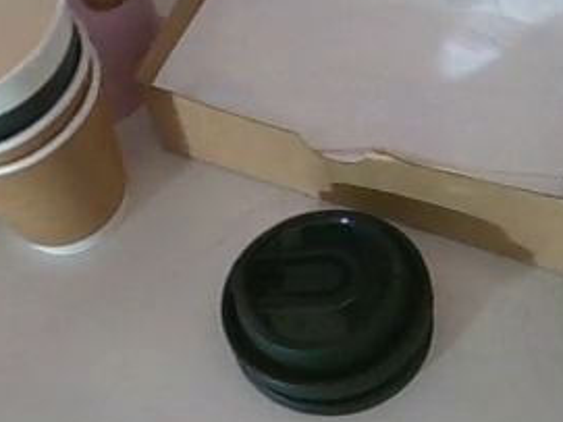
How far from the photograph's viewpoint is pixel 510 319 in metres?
0.36

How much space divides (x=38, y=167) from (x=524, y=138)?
0.673ft

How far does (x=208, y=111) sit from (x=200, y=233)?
0.06 m

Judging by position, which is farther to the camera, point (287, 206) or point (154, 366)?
point (287, 206)

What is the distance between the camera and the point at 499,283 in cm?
36.4

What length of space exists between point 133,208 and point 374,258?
0.13 meters

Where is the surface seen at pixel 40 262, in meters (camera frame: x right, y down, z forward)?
(-0.122, 0.026, 0.402)

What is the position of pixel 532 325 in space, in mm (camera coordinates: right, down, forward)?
(103, 48, 353)

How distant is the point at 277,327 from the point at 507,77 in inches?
6.18

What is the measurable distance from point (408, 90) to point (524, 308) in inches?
4.38

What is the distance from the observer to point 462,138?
0.37 m

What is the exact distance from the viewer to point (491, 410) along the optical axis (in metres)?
0.34

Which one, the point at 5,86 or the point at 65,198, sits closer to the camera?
the point at 5,86

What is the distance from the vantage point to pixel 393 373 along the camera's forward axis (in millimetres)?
333

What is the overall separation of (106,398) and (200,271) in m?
0.07

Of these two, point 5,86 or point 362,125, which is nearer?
point 5,86

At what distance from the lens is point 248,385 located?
1.163 ft

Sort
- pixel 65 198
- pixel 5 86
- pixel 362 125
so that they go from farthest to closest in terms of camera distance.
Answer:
pixel 362 125, pixel 65 198, pixel 5 86

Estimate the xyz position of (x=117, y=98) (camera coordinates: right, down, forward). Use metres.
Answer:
(-0.088, -0.060, 0.431)

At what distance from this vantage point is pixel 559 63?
38.0 cm

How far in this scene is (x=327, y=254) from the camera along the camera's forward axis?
13.74 inches

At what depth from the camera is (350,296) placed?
33.3 centimetres

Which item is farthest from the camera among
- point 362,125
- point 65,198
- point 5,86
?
point 362,125
